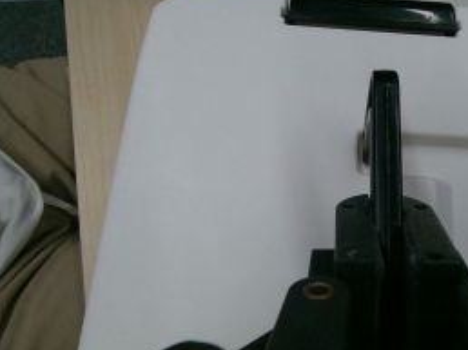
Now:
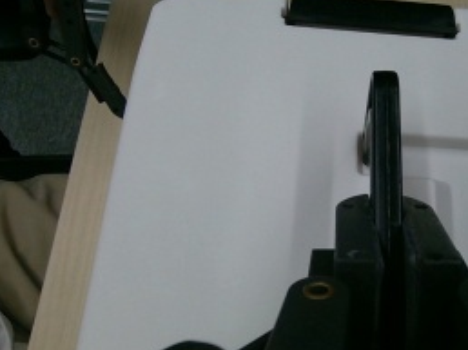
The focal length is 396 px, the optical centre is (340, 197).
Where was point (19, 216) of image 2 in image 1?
[9, 88]
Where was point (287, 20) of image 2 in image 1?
moved
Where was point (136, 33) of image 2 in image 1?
out of view
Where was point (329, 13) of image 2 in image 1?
moved
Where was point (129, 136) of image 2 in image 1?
moved
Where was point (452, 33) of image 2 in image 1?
moved
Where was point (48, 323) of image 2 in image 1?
[80, 119]
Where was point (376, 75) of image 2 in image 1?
moved
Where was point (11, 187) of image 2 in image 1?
out of view
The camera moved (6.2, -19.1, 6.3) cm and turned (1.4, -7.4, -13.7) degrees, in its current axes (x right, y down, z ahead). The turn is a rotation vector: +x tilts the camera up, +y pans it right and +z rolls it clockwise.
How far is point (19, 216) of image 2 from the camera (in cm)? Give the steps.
Match in image 1: (9, 88)
Lens distortion: small
Corrected for the turn = (9, 88) rotated by (-1.4, 7.4, 13.7) degrees = (119, 45)
Shift in y = 45 − 216 = -171 px
Pixels from centre = 45 − 197 = -152 px
Depth = (focal length × move down − pixels from centre × move ahead) / shift = (396 × (-19.1) − (-152) × 6.3) / (-171) = (-7563.6 − (-957.6)) / (-171) = -6606 / (-171) = 38.6 cm
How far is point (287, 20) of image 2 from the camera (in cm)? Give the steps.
Match in image 1: it moved, so can't triangulate
Depth ≈ 14.2 cm
